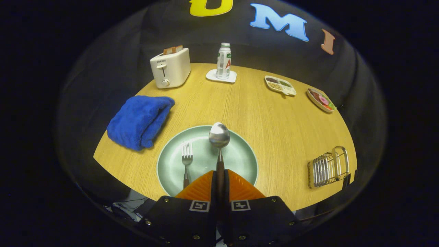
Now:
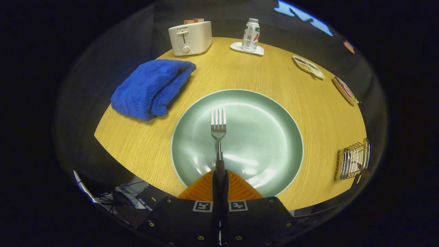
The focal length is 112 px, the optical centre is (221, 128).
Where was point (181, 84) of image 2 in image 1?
[162, 122]
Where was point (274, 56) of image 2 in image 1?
[246, 80]
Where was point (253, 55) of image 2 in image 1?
[226, 83]
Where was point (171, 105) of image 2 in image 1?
[156, 139]
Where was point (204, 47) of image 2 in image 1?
[182, 79]
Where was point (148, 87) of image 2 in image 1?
[137, 125]
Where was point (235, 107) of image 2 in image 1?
[202, 139]
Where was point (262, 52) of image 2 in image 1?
[234, 78]
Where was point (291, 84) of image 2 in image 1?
[257, 110]
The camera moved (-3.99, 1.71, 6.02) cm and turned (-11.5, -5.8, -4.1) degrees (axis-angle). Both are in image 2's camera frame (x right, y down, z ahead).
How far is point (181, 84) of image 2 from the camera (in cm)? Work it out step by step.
Match in image 1: (162, 122)
Lens distortion: too large to triangulate
Depth by eye: about 17.4 cm
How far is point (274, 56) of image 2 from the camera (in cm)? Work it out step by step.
Match in image 1: (246, 80)
Lens distortion: too large to triangulate
Depth by eye: about 33.7 cm
